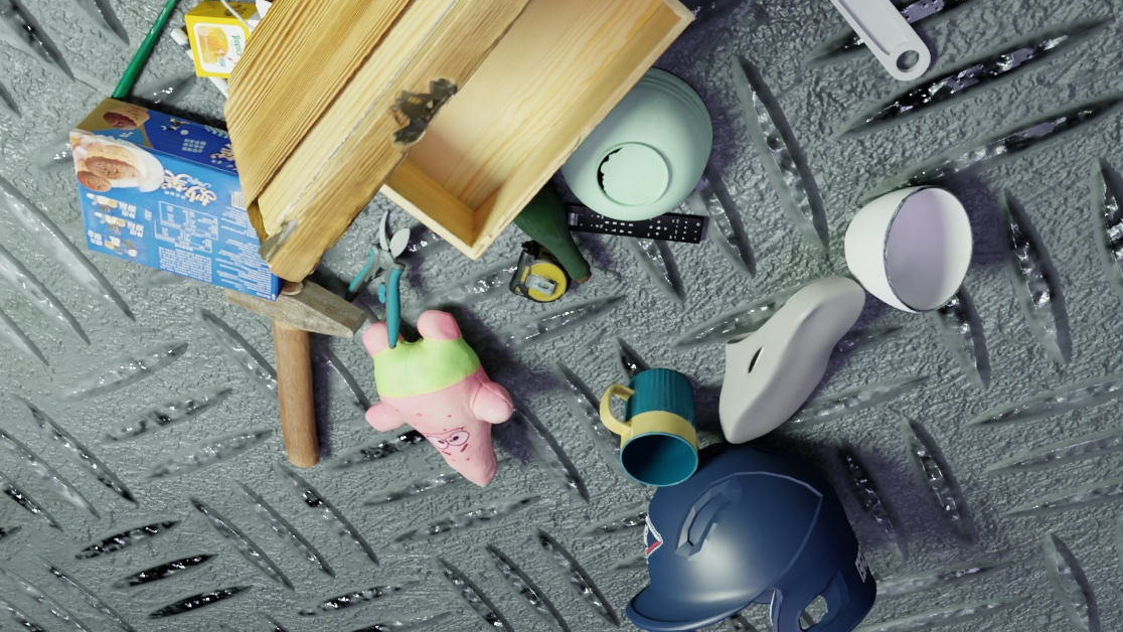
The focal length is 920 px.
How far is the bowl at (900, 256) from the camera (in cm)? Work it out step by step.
Opposite edges: (844, 248), (972, 248)
Real size across the line of sight: about 12.0 cm
Apparent size = 972 - 844 = 128 px
Depth = focal length * real size / apparent size = 920 * 12.0 / 128 = 86.2 cm
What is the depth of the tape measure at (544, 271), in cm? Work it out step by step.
Opposite edges: (516, 265), (570, 283)
Real size across the line of sight: about 5.9 cm
Apparent size = sqrt((570 - 516)^2 + (283 - 265)^2) = 57 px
Depth = focal length * real size / apparent size = 920 * 5.9 / 57 = 95.2 cm
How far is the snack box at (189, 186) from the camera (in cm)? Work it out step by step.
Opposite edges: (69, 133), (277, 296)
Real size across the line of sight: about 26.6 cm
Apparent size = sqrt((277 - 69)^2 + (296 - 133)^2) = 264 px
Depth = focal length * real size / apparent size = 920 * 26.6 / 264 = 92.7 cm
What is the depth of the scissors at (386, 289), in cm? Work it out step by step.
Opposite edges: (404, 228), (391, 348)
Real size across the line of sight: about 12.9 cm
Apparent size = sqrt((404 - 391)^2 + (348 - 228)^2) = 121 px
Depth = focal length * real size / apparent size = 920 * 12.9 / 121 = 98.1 cm
